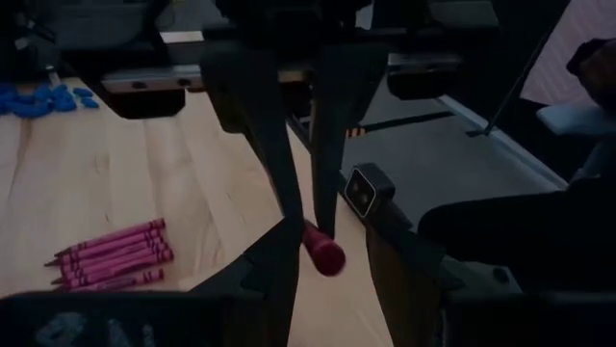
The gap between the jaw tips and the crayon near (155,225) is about 10.4 in.
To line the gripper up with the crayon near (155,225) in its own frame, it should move 6.6 in left and 3.8 in down.
